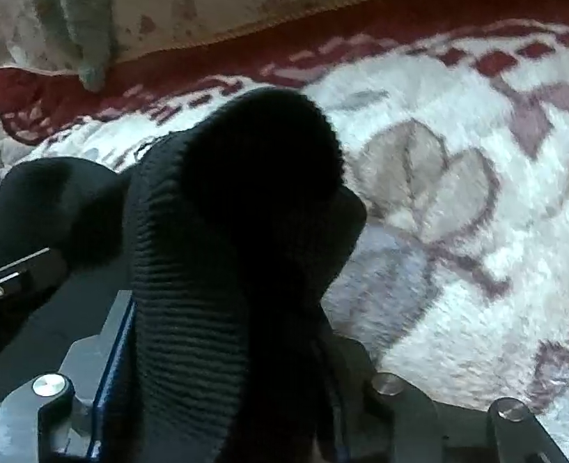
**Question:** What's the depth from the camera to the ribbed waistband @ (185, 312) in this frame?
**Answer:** 0.080 m

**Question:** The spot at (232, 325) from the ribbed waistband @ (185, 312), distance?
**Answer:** 0.010 m

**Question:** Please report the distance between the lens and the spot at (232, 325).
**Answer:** 0.080 m

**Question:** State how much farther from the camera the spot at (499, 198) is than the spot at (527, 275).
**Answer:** 0.024 m

